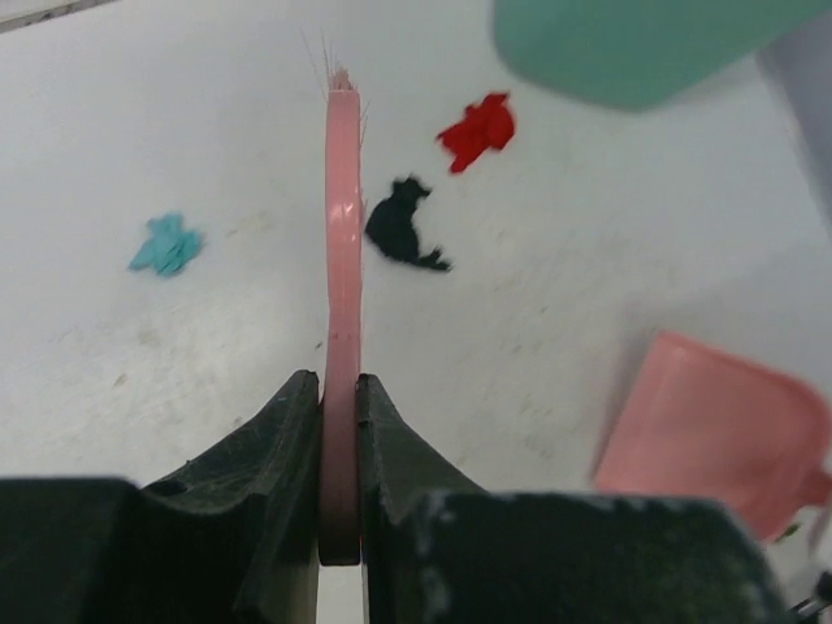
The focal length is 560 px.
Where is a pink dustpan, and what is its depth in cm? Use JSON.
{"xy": [723, 429], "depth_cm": 44.3}
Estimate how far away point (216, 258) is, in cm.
44.2
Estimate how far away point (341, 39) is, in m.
0.472
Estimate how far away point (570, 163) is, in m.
0.497
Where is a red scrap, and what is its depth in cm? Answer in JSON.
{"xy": [481, 130], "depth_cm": 48.3}
